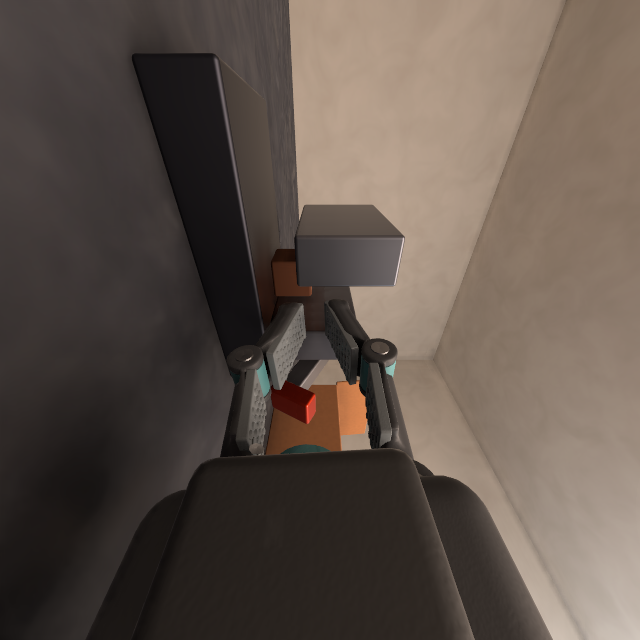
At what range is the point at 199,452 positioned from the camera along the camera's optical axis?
0.128 m

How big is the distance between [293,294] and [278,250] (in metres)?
0.036

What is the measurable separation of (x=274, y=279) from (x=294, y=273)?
0.015 meters

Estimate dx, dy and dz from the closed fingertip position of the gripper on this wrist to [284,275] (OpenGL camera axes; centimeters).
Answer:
(-2.2, 3.7, -3.4)

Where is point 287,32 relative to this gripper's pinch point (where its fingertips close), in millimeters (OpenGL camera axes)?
(-61, 576, -341)

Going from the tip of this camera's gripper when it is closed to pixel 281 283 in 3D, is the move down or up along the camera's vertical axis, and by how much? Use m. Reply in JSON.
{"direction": "up", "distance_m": 0.032}

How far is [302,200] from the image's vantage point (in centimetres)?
299.2

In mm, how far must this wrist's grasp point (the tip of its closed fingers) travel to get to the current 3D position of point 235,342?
53

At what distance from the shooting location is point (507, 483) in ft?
9.006

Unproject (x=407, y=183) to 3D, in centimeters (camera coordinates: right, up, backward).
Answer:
(104.9, 163.6, -288.6)

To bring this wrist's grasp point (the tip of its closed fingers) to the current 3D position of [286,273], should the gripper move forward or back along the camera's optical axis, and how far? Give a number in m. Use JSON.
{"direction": "forward", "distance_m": 0.034}

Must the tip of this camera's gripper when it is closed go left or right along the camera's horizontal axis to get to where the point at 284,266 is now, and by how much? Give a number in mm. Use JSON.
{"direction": "left", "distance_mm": 21}

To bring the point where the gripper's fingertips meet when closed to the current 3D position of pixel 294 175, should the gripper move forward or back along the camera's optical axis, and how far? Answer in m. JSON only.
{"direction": "forward", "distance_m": 0.471}

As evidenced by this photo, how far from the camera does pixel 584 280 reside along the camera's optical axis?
1.945 meters

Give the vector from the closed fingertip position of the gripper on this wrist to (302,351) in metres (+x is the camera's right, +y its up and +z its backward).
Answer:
(-0.008, -0.016, -0.028)

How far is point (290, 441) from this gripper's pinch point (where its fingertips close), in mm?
212

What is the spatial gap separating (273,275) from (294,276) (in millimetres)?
15

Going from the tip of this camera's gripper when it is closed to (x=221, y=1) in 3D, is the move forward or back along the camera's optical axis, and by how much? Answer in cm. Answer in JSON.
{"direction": "forward", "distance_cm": 2.1}

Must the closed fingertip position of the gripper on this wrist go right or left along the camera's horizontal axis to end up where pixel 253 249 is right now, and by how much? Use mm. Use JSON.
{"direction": "left", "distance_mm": 31}

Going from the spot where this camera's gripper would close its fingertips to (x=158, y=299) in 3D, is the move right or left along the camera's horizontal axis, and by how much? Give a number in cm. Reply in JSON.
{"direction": "left", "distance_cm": 6.1}
